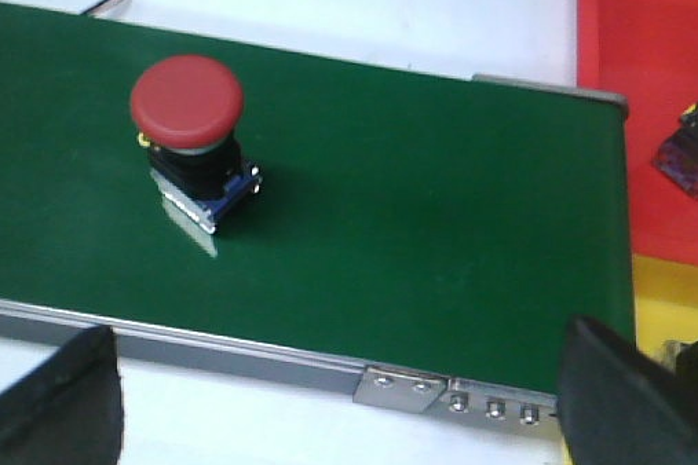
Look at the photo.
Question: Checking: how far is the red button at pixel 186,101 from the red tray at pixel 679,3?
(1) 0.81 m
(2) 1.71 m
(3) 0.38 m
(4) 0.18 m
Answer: 3

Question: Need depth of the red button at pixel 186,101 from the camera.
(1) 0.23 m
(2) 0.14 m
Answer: 1

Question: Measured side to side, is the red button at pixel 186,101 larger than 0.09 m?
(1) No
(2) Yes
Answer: 1

